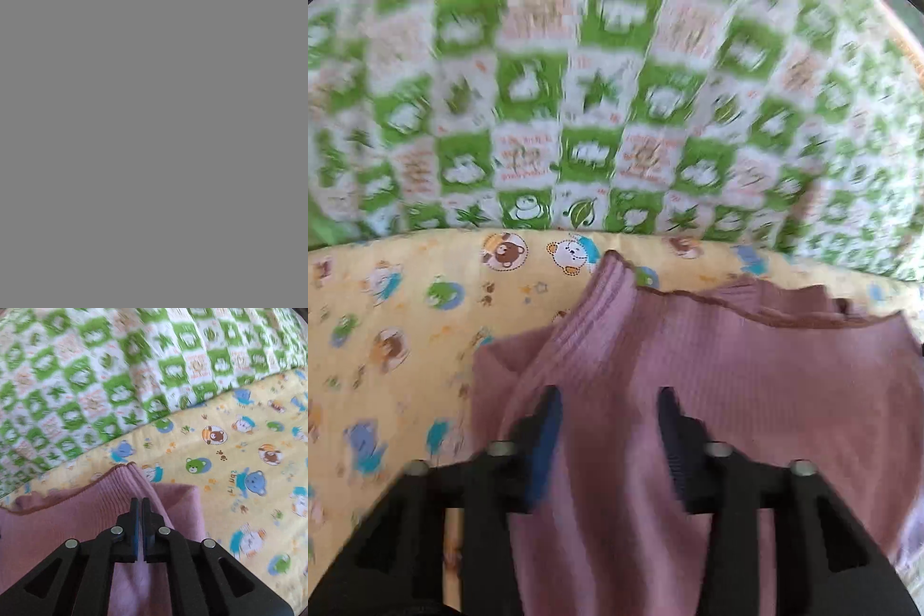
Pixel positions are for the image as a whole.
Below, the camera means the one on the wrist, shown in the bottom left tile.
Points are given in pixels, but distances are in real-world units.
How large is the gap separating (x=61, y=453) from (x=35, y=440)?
54mm

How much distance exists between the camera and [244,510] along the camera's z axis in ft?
0.36

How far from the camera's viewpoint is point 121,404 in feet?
0.61

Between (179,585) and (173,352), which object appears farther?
(173,352)

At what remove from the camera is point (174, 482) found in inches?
6.02

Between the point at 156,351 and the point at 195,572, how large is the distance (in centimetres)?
20.1

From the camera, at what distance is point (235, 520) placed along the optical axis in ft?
0.36

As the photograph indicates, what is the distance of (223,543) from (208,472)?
0.07 metres

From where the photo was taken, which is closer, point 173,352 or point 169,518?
point 169,518

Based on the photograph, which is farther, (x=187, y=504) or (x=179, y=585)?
(x=187, y=504)

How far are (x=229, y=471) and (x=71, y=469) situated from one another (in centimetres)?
22.2

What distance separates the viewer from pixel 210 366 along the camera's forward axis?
16.1 centimetres

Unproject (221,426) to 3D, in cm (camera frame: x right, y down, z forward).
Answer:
(8.6, -4.4, 16.8)

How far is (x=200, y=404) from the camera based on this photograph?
18.9cm

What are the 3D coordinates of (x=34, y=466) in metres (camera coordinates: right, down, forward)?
(-0.233, 0.008, 0.215)

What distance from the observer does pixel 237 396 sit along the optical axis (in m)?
0.18

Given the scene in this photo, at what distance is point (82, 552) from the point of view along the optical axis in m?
0.06

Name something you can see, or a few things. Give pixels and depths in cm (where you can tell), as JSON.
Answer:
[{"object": "brown-edged hem", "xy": [118, 466]}, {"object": "yellow bear-print sheet", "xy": [258, 473], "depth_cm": 12.2}]
